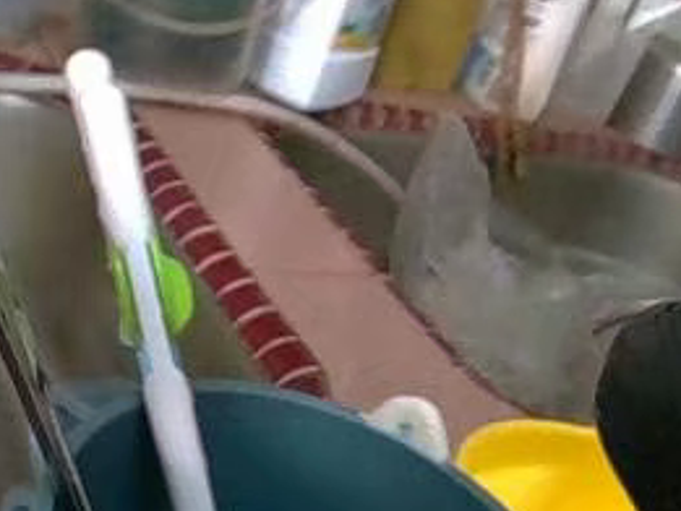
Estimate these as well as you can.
Distance of the spot at pixel 163,303 from the lens? I need it in centimeters. Tell me briefly.
Approximately 15.9cm.

How much more remote from the camera is the spot at pixel 270,230 than the spot at pixel 254,494? I need it in centimeters. Answer in a sentence.
The spot at pixel 270,230 is 27.9cm farther back.

how far the spot at pixel 207,491 from the spot at pixel 163,303
I need it in centimeters. Tell me briefly.
Roughly 3.2cm in a straight line.

depth from camera for the spot at pixel 207,491
I need it in centimeters. Tell me briefly.
Maybe 16.7cm.

Who's closer to the camera, the spot at pixel 619,381 or the spot at pixel 382,3? Answer in a sentence.
It's the spot at pixel 619,381.

